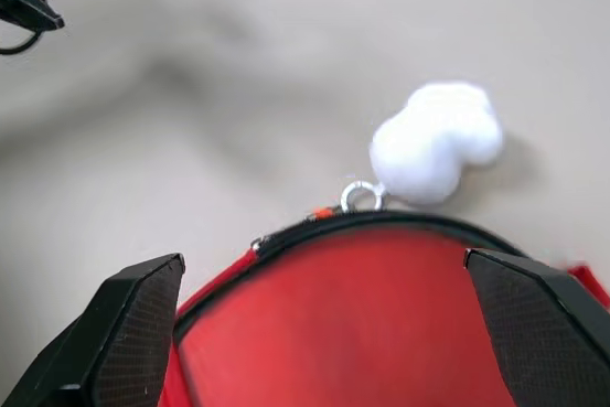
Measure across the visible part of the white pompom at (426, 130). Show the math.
Physical span ≈ 4.5 cm
Edges: (407, 105), (460, 174)
Span in pixels = √((460 − 407)² + (174 − 105)²) = 87 px
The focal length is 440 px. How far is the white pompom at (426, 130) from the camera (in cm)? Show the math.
Distance = focal length × physical span / span in pixels = 440 × 4.5 / 87 = 22.8 cm
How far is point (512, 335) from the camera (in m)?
0.09
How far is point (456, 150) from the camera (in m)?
0.22
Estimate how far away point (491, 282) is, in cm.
9.3
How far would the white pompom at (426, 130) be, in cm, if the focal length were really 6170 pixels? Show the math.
Distance = focal length × physical span / span in pixels = 6170 × 4.5 / 87 = 319.1 cm
